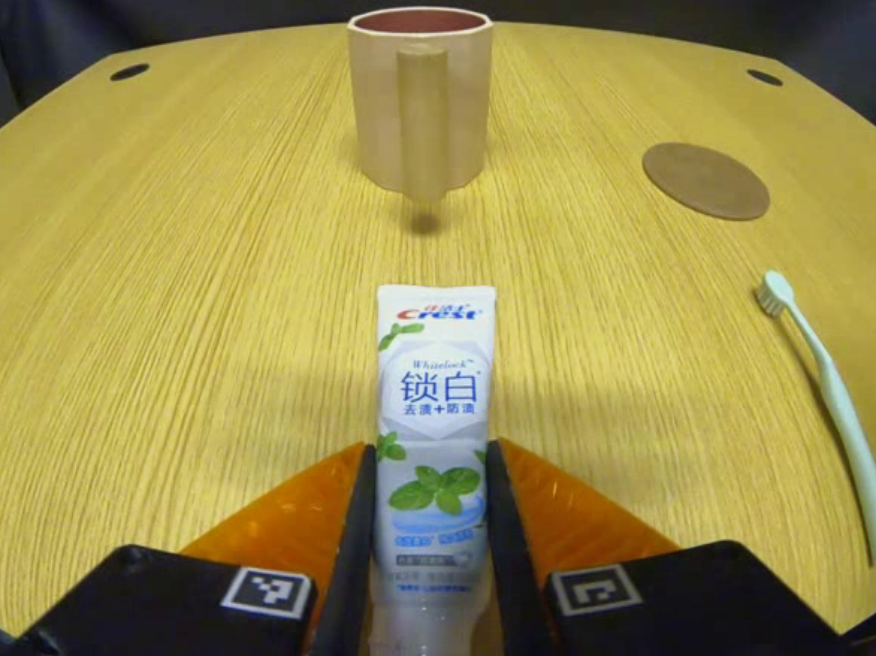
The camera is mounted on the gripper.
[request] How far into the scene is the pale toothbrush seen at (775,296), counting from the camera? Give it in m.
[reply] Approximately 0.183 m.
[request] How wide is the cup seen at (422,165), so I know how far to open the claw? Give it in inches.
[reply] Approximately 2.6 in.
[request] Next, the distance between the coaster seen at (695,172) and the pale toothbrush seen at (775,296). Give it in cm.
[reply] Approximately 12.5 cm.
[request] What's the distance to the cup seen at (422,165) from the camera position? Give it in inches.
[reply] Approximately 8.3 in.
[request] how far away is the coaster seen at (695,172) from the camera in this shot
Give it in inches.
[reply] Approximately 10.8 in.
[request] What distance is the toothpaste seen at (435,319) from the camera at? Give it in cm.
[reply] Approximately 14.1 cm.
